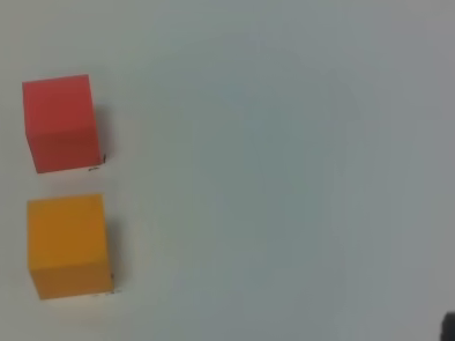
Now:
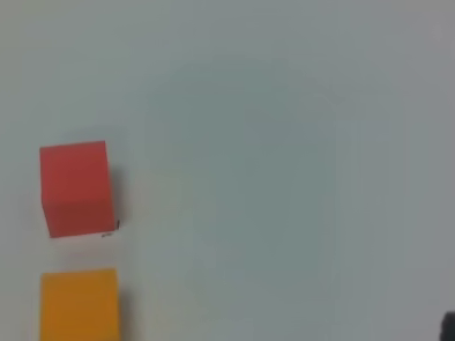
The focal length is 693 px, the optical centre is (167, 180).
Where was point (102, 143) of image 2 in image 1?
[85, 77]
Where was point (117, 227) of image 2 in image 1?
[103, 161]
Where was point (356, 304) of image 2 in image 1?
[340, 224]
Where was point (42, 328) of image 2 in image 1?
[30, 251]
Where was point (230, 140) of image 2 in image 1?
[213, 75]
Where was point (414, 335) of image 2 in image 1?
[397, 250]
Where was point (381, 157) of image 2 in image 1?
[363, 86]
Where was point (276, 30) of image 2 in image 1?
out of view
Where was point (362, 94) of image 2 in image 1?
[342, 27]
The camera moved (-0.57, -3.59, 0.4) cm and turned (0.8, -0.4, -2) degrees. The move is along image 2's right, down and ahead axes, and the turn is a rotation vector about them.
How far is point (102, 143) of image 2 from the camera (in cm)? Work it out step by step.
Same point in image 1: (85, 77)
Lens distortion: small
Without the rotation = (85, 77) rotated by (-0.8, 0.4, 2) degrees = (94, 84)
Shift in y = 84 - 143 = -59 px
Pixels from centre = 84 - 180 = -96 px
Depth = (focal length * move down - pixels from centre * move ahead) / shift = (693 * (-3.59) - (-96) * 0.4) / (-59) = (-2487.87 - (-38.4)) / (-59) = -2449.47 / (-59) = 41.5 cm
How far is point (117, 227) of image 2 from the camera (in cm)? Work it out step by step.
Same point in image 1: (103, 161)
Lens distortion: small
Without the rotation = (103, 161) rotated by (-0.8, 0.4, 2) degrees = (108, 169)
Shift in y = 169 - 227 = -58 px
Pixels from centre = 169 - 180 = -11 px
Depth = (focal length * move down - pixels from centre * move ahead) / shift = (693 * (-3.59) - (-11) * 0.4) / (-58) = (-2487.87 - (-4.4)) / (-58) = -2483.47 / (-58) = 42.8 cm
